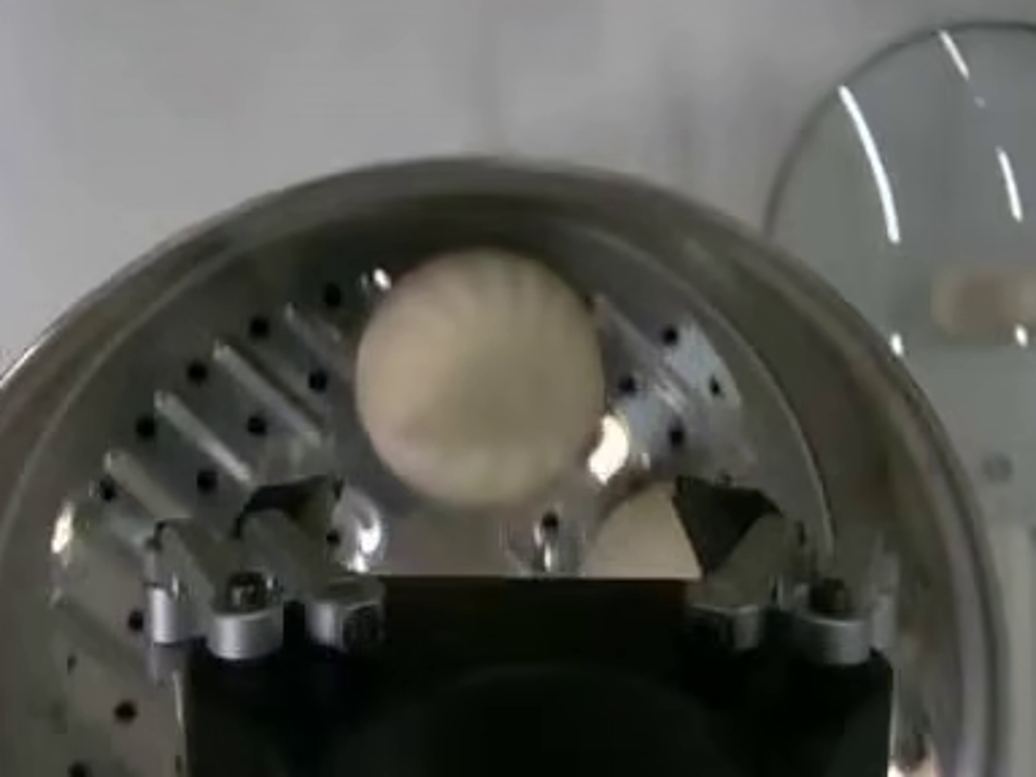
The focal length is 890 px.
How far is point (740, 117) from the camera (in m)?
0.460
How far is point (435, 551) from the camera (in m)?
0.285
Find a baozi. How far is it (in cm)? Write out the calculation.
Position in the image: (481, 381)
Edge pixels: (480, 249), (480, 508)
Apparent size = 508 − 249 = 259 px
Real size ≈ 7.6 cm
Distance from the camera = focal length × real size ÷ apparent size = 890 × 7.6 ÷ 259 = 26.1 cm
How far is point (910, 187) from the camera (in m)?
0.475
